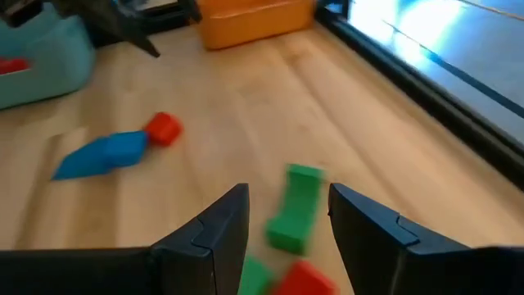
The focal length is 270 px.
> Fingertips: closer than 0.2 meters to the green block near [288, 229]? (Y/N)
Y.
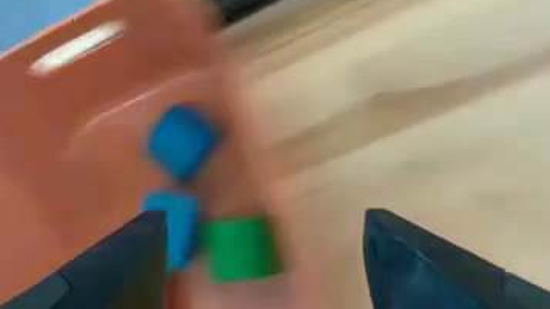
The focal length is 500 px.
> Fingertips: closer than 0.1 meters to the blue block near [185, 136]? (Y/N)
N.
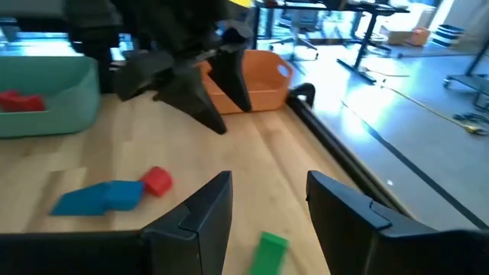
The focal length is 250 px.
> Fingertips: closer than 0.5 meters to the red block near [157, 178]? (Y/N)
Y.
